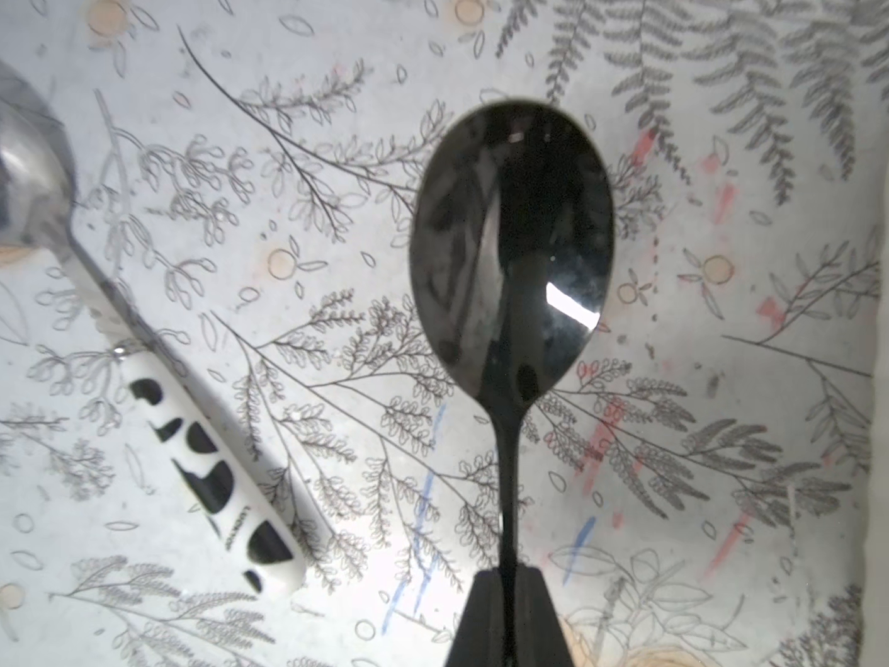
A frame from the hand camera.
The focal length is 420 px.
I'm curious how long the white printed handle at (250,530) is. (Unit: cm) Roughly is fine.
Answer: The physical length of the white printed handle at (250,530) comes to roughly 8 cm.
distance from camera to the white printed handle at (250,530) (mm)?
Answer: The white printed handle at (250,530) lies at roughly 120 mm from the camera.
